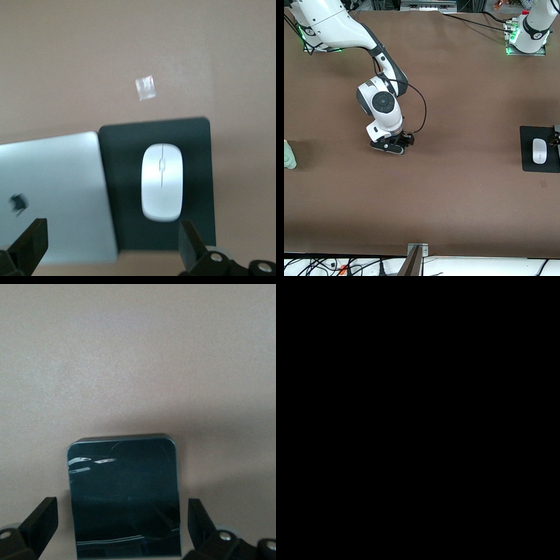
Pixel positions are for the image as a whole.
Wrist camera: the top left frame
What distance is the small pale scrap at (144, 88) from the camera at (millimeters)?
About 317 mm
What lateral offset do the fingertips have to make up to be aligned with the small pale scrap at (144, 88) (millimeters)?
34 mm right
